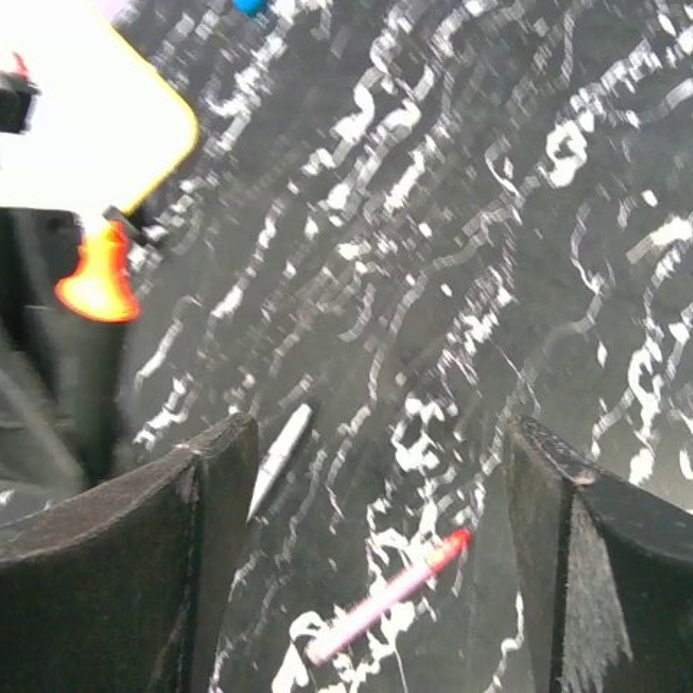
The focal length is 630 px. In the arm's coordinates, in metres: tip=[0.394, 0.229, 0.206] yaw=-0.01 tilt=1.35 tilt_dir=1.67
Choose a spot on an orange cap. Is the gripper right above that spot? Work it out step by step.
Orange cap: at (96, 295)
Spot straight below the gripper: (553, 541)
Error right in the image ≈ -0.086 m
Error up in the image ≈ 0.049 m
Image right, in the arm's axes = (cos(yaw), sin(yaw)) = (cos(-0.01), sin(-0.01)) = (1.000, -0.010)
Image up, in the arm's axes = (-sin(yaw), cos(yaw)) = (0.010, 1.000)
Move = error right · image right + error up · image up = -0.086 · (1.000, -0.010) + 0.049 · (0.010, 1.000) = (-0.086, 0.050) m
Target = tip + move = (0.394, 0.229) + (-0.086, 0.050) = (0.308, 0.279) m
Distance to move = √((-0.086)² + 0.050²) = 0.099 m
Lined up (within 0.02 m)? 0.099 ≥ 0.02, so no
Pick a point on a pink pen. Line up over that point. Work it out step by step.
Pink pen: at (355, 621)
Spot straight below the gripper: (553, 541)
Error right in the image ≈ -0.109 m
Error up in the image ≈ -0.033 m
Image right, in the arm's axes = (cos(yaw), sin(yaw)) = (cos(-0.01), sin(-0.01)) = (1.000, -0.010)
Image up, in the arm's axes = (-sin(yaw), cos(yaw)) = (0.010, 1.000)
Move = error right · image right + error up · image up = -0.109 · (1.000, -0.010) + (-0.033) · (0.010, 1.000) = (-0.109, -0.032) m
Target = tip + move = (0.394, 0.229) + (-0.109, -0.032) = (0.285, 0.197) m
Distance to move = √((-0.109)² + (-0.032)²) = 0.114 m
Lined up before the move (within 0.02 m)? 0.114 ≥ 0.02, so no
